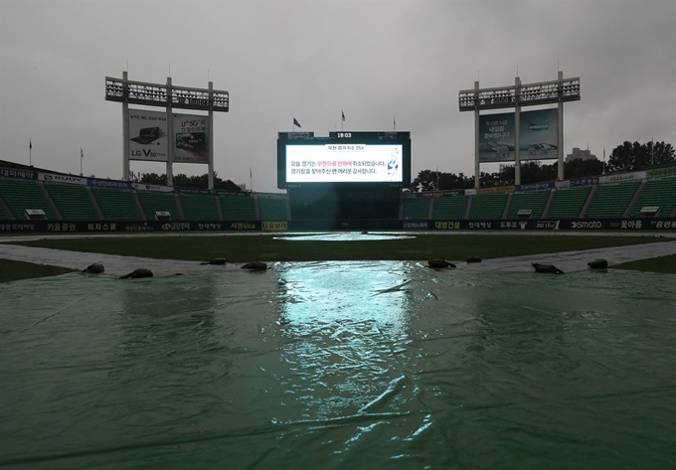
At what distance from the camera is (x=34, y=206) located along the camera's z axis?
1761 inches

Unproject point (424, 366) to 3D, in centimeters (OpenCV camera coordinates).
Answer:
(77, 115, 370)

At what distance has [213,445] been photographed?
2375 millimetres

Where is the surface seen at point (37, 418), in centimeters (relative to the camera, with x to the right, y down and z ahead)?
(-193, 118, 270)

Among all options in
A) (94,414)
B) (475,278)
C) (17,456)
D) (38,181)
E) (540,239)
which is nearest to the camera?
(17,456)

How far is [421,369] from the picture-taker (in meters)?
3.63

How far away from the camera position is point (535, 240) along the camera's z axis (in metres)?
23.6

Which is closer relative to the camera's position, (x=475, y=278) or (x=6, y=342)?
(x=6, y=342)

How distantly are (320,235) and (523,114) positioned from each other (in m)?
36.6

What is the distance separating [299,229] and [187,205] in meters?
16.3

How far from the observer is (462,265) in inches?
464

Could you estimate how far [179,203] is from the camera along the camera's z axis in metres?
56.6

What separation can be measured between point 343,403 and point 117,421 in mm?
1458

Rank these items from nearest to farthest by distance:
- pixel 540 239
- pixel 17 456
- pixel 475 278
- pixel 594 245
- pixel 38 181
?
pixel 17 456
pixel 475 278
pixel 594 245
pixel 540 239
pixel 38 181

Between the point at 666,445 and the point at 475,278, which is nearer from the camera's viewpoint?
the point at 666,445

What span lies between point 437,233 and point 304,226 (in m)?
19.3

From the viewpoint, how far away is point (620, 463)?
2150 millimetres

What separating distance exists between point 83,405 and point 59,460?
0.72 metres

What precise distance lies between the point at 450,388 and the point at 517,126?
58.3m

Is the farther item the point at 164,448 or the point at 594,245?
the point at 594,245

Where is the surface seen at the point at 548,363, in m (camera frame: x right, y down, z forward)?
(1.87, 1.14, 3.75)

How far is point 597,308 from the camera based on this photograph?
6.02 m

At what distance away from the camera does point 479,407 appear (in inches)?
112
